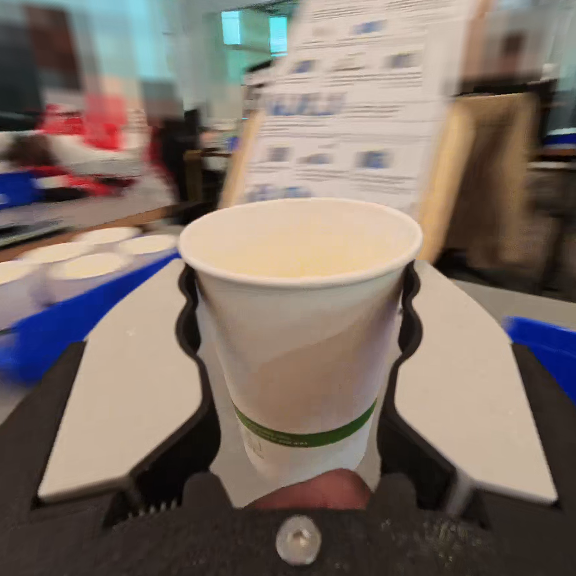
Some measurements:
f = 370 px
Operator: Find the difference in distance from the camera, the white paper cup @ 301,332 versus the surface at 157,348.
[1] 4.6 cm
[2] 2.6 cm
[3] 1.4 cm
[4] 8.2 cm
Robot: [2] 2.6 cm
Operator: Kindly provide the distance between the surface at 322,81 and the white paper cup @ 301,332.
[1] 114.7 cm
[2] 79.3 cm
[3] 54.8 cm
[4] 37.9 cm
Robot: [3] 54.8 cm
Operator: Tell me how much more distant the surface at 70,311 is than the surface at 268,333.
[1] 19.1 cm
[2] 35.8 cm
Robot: [2] 35.8 cm
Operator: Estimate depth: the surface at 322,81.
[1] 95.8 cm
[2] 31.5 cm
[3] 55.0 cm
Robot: [3] 55.0 cm
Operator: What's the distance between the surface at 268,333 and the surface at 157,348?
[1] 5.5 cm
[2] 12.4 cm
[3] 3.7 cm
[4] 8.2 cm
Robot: [3] 3.7 cm
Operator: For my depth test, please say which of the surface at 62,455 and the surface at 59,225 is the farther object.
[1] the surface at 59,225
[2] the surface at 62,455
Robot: [1] the surface at 59,225
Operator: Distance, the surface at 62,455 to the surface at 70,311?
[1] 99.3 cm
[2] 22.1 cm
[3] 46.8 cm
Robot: [3] 46.8 cm
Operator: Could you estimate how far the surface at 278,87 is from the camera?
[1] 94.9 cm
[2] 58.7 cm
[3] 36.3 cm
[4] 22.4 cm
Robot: [2] 58.7 cm
